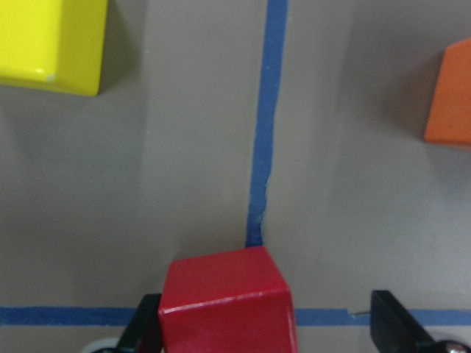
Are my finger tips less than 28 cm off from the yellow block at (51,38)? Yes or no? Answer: yes
